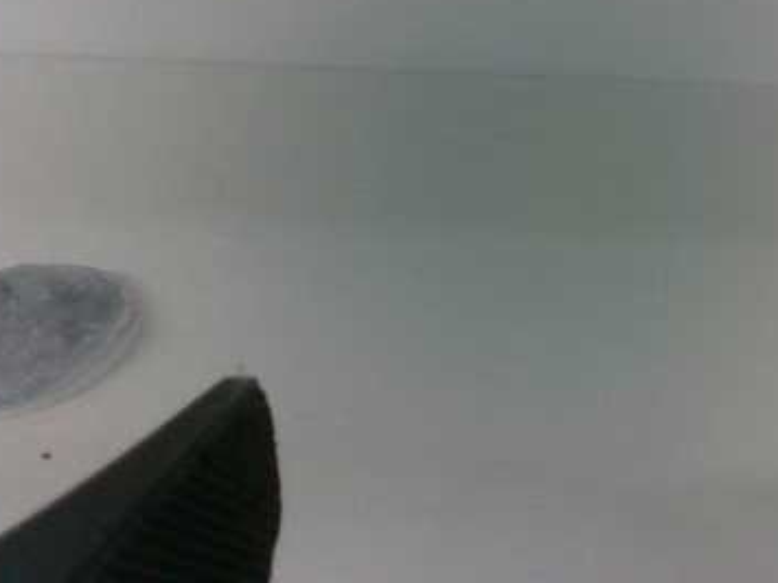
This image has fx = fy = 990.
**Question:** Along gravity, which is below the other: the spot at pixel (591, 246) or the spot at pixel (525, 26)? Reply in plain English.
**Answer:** It's the spot at pixel (591, 246).

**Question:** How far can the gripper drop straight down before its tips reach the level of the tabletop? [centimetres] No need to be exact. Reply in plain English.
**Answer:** I'd estimate 16 centimetres.

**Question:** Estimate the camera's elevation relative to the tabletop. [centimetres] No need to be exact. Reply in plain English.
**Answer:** The camera is at 25 centimetres.

